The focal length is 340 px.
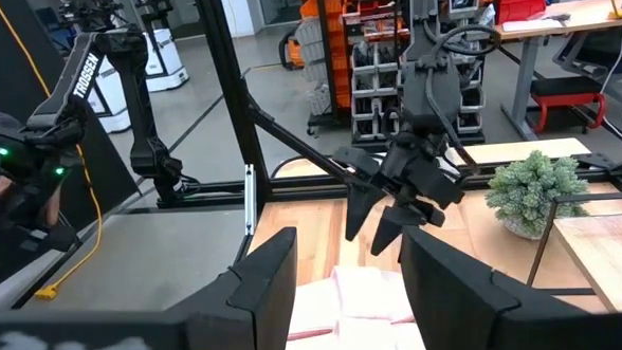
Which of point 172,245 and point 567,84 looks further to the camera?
point 567,84

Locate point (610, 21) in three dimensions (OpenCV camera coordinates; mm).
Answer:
(1618, -827, 1821)

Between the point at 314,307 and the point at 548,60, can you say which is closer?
the point at 314,307

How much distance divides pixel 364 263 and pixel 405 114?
314 mm

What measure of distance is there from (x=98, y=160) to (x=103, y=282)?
826 mm

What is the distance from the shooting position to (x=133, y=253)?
81.27 inches

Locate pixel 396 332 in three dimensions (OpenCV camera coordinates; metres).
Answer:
(0.117, 0.216, 0.460)

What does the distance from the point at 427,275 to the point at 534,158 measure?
572mm

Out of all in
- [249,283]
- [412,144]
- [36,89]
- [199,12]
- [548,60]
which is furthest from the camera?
[548,60]

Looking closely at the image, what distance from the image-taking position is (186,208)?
33.67 inches

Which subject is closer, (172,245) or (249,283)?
(249,283)

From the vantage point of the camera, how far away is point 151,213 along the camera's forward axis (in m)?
2.397

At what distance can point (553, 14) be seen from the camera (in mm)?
2103

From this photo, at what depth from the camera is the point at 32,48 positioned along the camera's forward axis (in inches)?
74.07

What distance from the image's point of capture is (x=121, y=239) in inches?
86.49

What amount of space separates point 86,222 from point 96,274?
1.368ft

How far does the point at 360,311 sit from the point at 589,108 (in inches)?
108.61

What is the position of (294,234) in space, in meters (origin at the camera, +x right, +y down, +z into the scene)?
(-0.005, 0.017, 0.098)

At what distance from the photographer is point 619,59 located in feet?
7.097

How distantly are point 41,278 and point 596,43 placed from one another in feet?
12.511

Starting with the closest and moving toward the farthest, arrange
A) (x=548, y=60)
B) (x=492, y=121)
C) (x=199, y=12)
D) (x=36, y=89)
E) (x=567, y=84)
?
(x=199, y=12), (x=36, y=89), (x=567, y=84), (x=492, y=121), (x=548, y=60)

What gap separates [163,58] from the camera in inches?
188.58

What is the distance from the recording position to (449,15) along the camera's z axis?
76.52 inches
